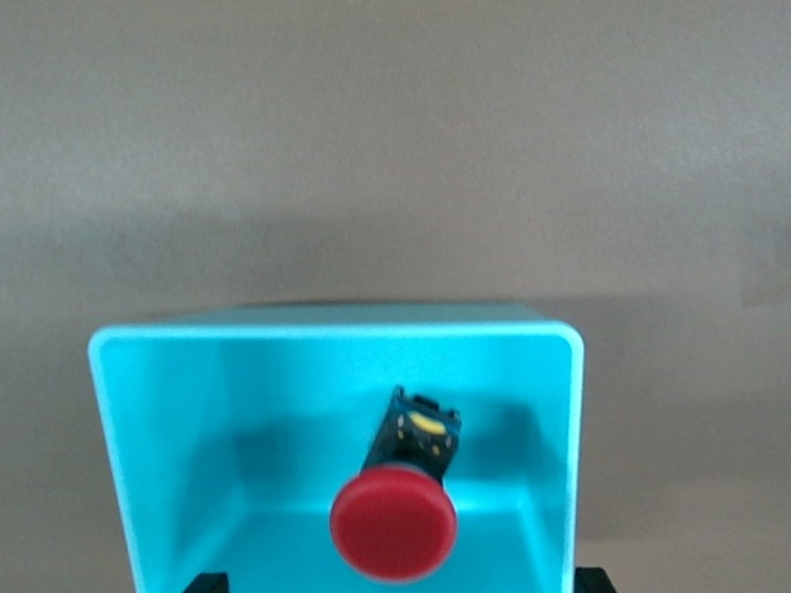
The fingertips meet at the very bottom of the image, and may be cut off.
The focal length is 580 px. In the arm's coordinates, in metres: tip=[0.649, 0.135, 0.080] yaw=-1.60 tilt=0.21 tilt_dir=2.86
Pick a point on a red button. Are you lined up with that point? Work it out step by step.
Red button: at (393, 515)
Spot straight below the gripper: (410, 558)
Gap right in the image ≈ -0.004 m
Gap up in the image ≈ 0.015 m
Image right, in the arm's axes = (cos(yaw), sin(yaw)) = (cos(-1.60), sin(-1.60)) = (-0.029, -1.000)
Image up, in the arm's axes = (-sin(yaw), cos(yaw)) = (1.000, -0.029)
Move = gap right × image right + gap up × image up = -0.004 × (-0.029, -1.000) + 0.015 × (1.000, -0.029) = (0.015, 0.004) m
New position = tip + move = (0.649, 0.135) + (0.015, 0.004) = (0.664, 0.139) m
Distance to move = √(0.015² + 0.004²) = 0.016 m
Lined up (within 0.02 m)? 0.016 < 0.02, so yes
